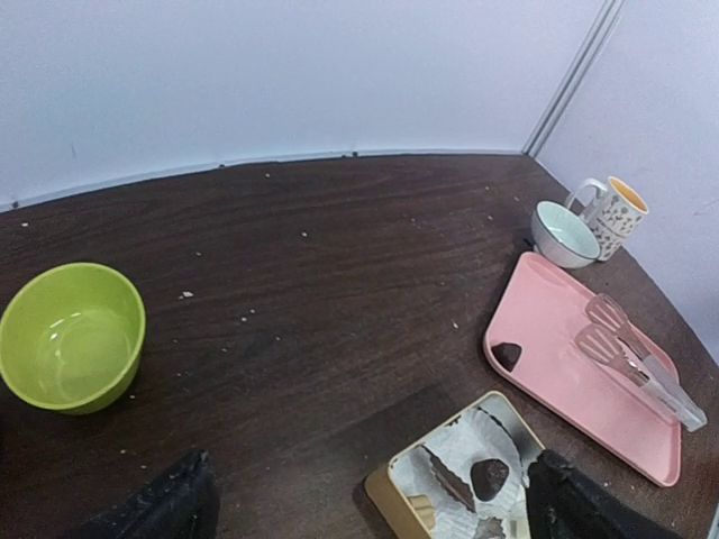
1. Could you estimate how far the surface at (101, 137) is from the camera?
The surface at (101, 137) sits about 32.6 cm away.
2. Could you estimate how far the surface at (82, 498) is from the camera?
The surface at (82, 498) sits about 16.9 cm away.
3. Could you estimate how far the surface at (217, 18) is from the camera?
The surface at (217, 18) sits about 30.7 cm away.
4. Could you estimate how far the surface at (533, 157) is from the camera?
The surface at (533, 157) sits about 82.0 cm away.
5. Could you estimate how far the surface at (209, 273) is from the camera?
The surface at (209, 273) sits about 31.9 cm away.
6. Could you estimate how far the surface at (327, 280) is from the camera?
The surface at (327, 280) sits about 35.6 cm away.
